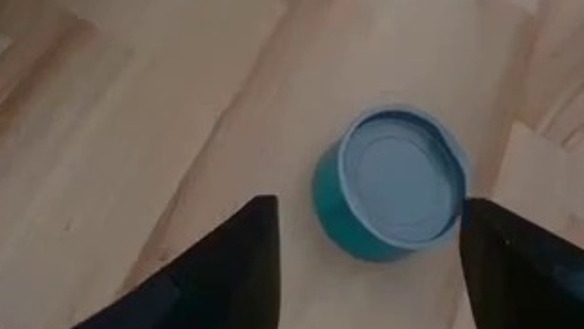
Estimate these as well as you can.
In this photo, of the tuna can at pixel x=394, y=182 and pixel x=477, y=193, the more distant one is pixel x=477, y=193.
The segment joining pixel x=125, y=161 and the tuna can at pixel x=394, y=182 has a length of 117 mm.
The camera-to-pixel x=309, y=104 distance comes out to 301 mm.
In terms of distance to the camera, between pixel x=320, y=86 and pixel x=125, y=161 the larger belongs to pixel x=320, y=86.
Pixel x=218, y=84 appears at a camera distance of 290 mm.
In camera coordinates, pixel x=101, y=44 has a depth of 278 mm.
